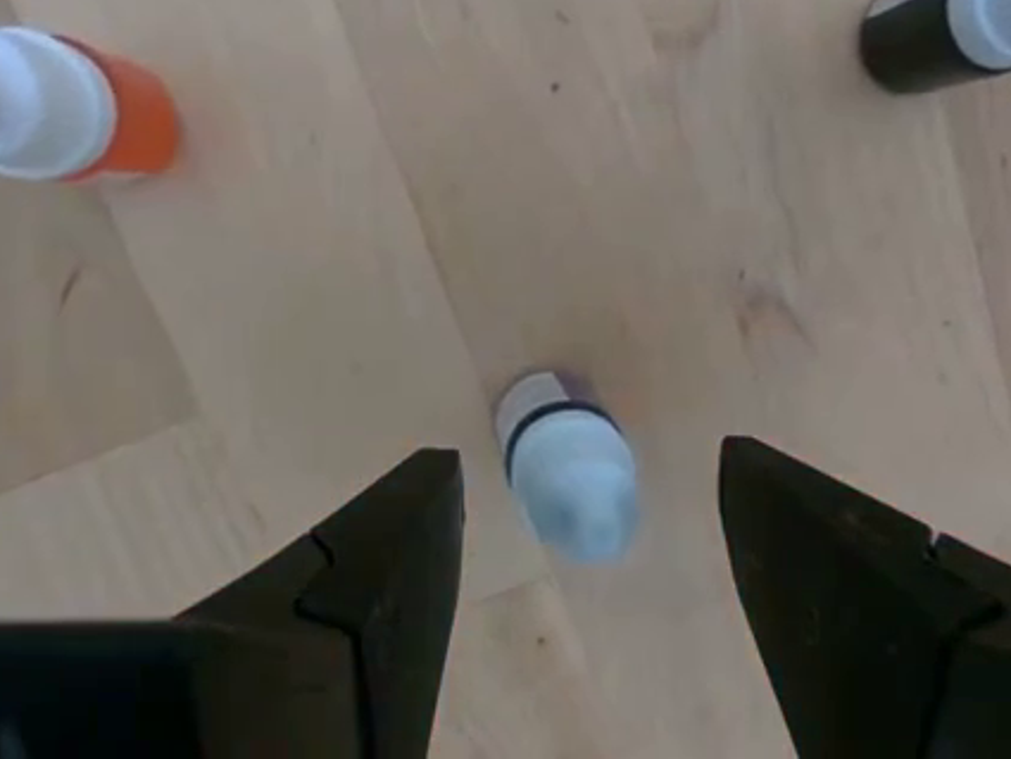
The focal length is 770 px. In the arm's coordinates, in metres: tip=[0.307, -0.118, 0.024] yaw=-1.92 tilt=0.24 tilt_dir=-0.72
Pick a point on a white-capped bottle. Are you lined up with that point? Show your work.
White-capped bottle: pixel (560, 455)
Where the gripper would land: (594, 467)
Gap right in the image ≈ -0.005 m
Gap up in the image ≈ 0.003 m
Image right, in the arm's axes = (cos(yaw), sin(yaw)) = (cos(-1.92), sin(-1.92)) = (-0.342, -0.940)
Image up, in the arm's axes = (-sin(yaw), cos(yaw)) = (0.940, -0.342)
Move = gap right × image right + gap up × image up = -0.005 × (-0.342, -0.940) + 0.003 × (0.940, -0.342) = (0.005, 0.004) m
New position = tip + move = (0.307, -0.118) + (0.005, 0.004) = (0.312, -0.114) m
Length of the move = √(0.005² + 0.004²) = 0.006 m
Lined up (within 0.02 m)? 0.006 < 0.02, so yes
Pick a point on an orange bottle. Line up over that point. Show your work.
Orange bottle: pixel (55, 105)
Where the gripper would land: (594, 467)
Gap right in the image ≈ -0.064 m
Gap up in the image ≈ 0.047 m
Image right, in the arm's axes = (cos(yaw), sin(yaw)) = (cos(-1.92), sin(-1.92)) = (-0.342, -0.940)
Image up, in the arm's axes = (-sin(yaw), cos(yaw)) = (0.940, -0.342)
Move = gap right × image right + gap up × image up = -0.064 × (-0.342, -0.940) + 0.047 × (0.940, -0.342) = (0.066, 0.044) m
New position = tip + move = (0.307, -0.118) + (0.066, 0.044) = (0.373, -0.074) m
Length of the move = √(0.066² + 0.044²) = 0.079 m
Already lined up (within 0.02 m)? 0.079 ≥ 0.02, so no
